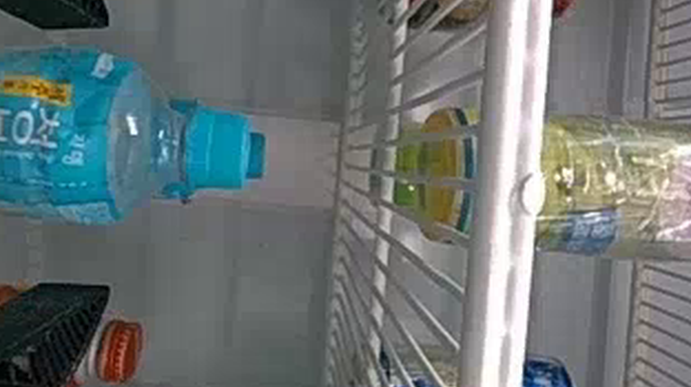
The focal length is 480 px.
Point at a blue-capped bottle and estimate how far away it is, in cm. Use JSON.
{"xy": [38, 133], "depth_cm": 15.9}
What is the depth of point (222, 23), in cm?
47.0
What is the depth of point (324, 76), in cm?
46.9
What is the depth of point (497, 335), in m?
0.119
